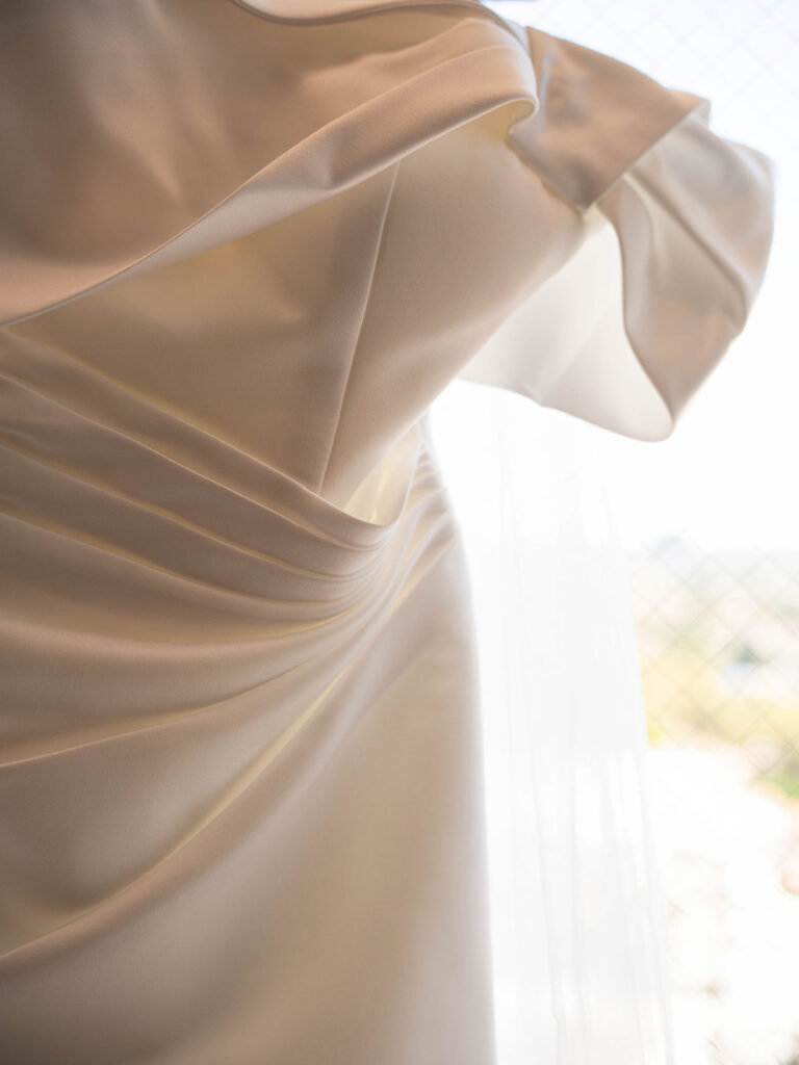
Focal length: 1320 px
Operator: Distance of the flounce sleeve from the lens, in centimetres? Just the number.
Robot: 64.9
